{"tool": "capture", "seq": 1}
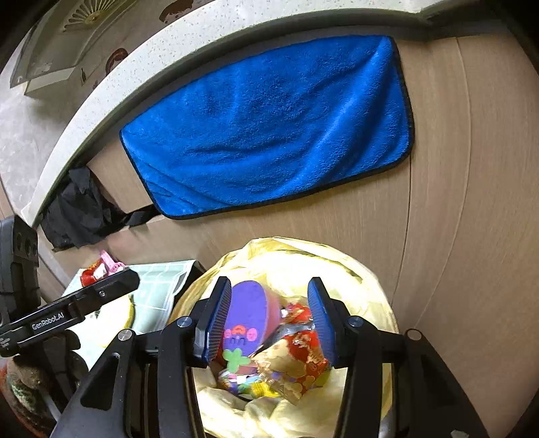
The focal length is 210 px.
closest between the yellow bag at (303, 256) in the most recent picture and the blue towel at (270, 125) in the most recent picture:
The blue towel
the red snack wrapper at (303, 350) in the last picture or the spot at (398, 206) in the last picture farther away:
The spot at (398, 206) in the last picture
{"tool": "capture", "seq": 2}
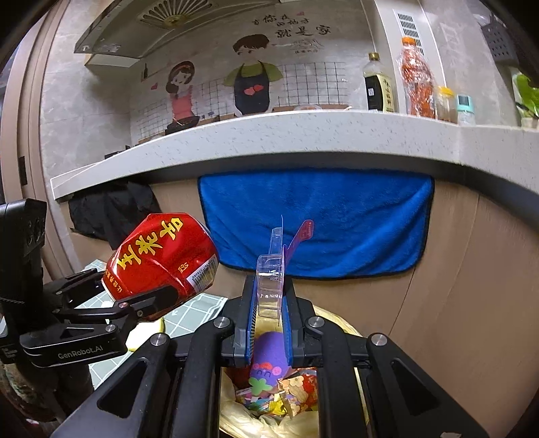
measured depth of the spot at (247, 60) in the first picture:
15.7 cm
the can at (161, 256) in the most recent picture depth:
15.8 cm
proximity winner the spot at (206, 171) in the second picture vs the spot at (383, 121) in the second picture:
The spot at (383, 121) in the second picture
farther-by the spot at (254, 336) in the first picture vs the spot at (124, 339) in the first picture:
12.8 cm
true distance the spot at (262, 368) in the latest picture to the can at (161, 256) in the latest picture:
21.5 cm
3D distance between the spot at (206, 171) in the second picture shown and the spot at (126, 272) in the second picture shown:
22.6 cm
